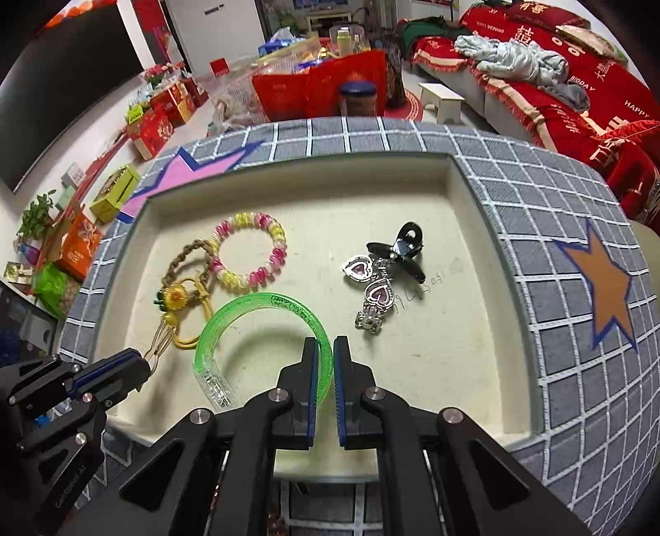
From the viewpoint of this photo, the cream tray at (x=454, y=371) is 0.129 m away.
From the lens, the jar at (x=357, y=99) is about 0.472 m away.
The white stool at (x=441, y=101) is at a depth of 1.067 m.
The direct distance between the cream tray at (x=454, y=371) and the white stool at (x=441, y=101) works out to 1.559 m.
